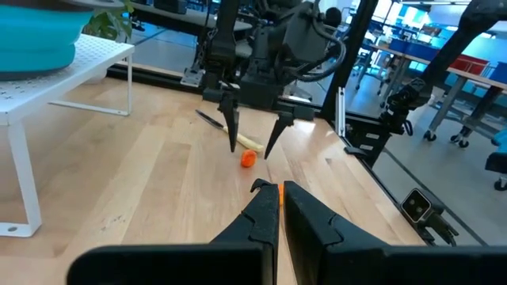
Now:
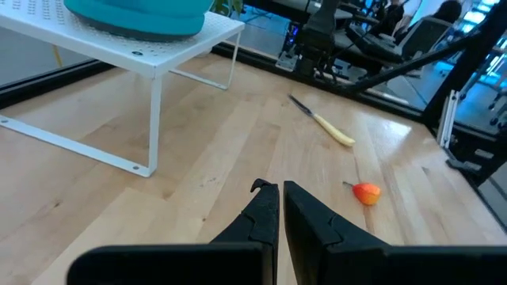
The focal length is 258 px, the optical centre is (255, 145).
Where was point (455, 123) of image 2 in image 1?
[347, 113]
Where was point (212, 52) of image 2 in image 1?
[108, 76]
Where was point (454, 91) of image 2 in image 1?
[340, 87]
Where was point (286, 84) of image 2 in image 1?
[193, 100]
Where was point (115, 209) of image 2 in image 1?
out of view
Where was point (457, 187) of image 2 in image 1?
[354, 170]
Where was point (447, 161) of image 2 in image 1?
[345, 149]
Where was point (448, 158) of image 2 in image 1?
[346, 146]
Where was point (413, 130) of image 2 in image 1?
[316, 125]
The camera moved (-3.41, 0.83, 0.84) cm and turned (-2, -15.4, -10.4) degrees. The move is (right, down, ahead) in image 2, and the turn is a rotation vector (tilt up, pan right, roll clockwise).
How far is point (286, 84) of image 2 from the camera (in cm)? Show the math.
In image 1: (193, 100)
Lens distortion: small
Corrected for the turn = (193, 100) rotated by (2, 15.4, 10.4) degrees = (273, 88)
Shift in x = 273 - 286 = -13 px
Pixels from centre = 273 - 255 = 18 px
Depth = (focal length · move right - pixels from centre · move ahead) / shift = (258 · (-3.41) - 18 · 0.84) / (-13) = (-879.78 - 15.12) / (-13) = -894.9 / (-13) = 68.8 cm
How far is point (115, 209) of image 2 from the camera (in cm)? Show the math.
In image 1: out of view, so can't triangulate
Estimated depth ≈ 25.1 cm
